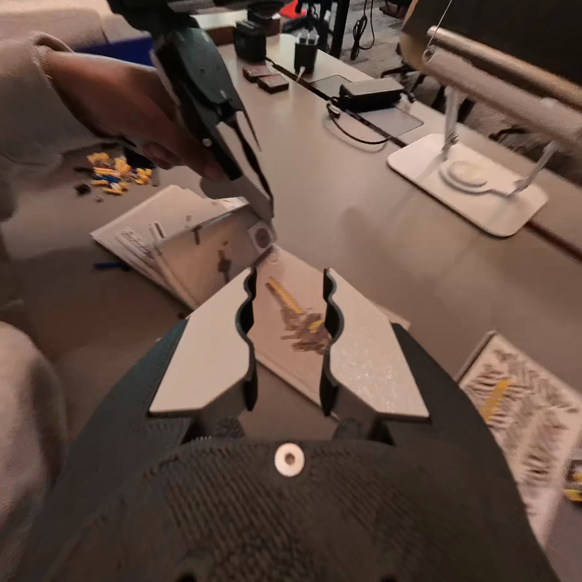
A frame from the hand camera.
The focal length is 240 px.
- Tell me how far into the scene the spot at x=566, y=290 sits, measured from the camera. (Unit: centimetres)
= 30.8
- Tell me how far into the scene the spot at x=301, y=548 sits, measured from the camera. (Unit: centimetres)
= 3.9
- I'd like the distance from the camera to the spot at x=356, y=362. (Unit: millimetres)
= 76
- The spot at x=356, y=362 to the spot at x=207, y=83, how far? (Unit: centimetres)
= 22.6
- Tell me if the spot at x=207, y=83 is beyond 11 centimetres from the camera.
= Yes
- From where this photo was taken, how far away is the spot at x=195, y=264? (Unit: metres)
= 0.252
